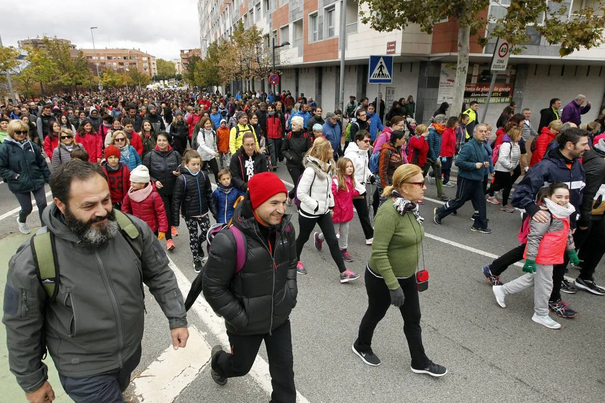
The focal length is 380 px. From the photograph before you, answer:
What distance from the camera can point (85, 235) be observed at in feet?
6.28

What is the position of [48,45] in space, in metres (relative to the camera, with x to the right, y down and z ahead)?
(-29.85, -18.38, 44.09)

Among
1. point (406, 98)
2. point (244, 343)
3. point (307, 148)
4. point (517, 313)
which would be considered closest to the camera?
point (244, 343)

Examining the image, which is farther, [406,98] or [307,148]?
[406,98]

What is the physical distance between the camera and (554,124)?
775cm

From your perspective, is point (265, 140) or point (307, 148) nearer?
point (307, 148)

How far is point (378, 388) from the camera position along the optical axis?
3.18 m

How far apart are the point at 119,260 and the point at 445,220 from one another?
658 cm

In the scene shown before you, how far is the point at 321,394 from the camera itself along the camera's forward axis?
3107 millimetres

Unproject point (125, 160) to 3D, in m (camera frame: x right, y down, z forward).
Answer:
(-3.06, -0.71, 6.49)

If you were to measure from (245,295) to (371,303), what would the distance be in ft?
4.39

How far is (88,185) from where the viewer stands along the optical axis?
1.97m

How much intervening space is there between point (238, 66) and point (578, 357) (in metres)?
28.7

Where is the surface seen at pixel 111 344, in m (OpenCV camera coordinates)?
(-1.05, 0.79, 2.07)

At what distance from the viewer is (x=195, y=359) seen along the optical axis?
3505mm

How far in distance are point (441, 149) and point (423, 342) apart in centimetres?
611

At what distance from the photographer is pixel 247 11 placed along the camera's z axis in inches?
1585

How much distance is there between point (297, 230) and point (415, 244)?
4.10 meters

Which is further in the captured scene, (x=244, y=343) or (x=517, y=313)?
(x=517, y=313)

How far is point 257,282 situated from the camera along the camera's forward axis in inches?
98.0

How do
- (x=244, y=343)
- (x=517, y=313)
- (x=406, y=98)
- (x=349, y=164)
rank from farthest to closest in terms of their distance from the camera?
1. (x=406, y=98)
2. (x=349, y=164)
3. (x=517, y=313)
4. (x=244, y=343)

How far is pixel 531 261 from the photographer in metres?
4.01

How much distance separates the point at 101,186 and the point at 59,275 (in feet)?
1.62
